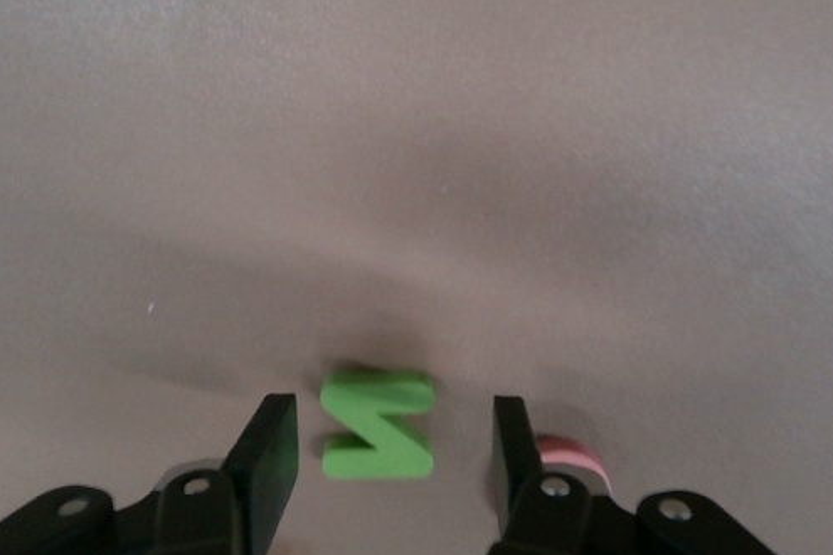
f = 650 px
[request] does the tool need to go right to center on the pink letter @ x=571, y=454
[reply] yes
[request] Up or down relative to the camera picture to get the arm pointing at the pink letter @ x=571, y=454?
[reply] down
